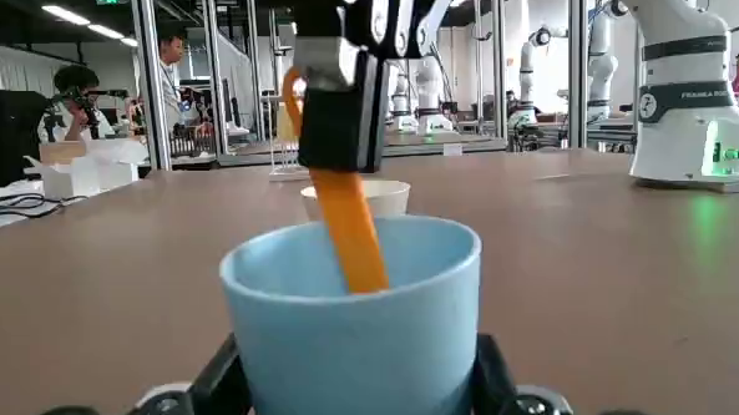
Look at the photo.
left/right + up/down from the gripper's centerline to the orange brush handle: 0.4 cm to the left; 4.2 cm up
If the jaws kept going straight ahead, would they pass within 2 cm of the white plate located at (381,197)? yep
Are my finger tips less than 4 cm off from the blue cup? nope
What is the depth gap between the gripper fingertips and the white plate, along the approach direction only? around 33.3 cm
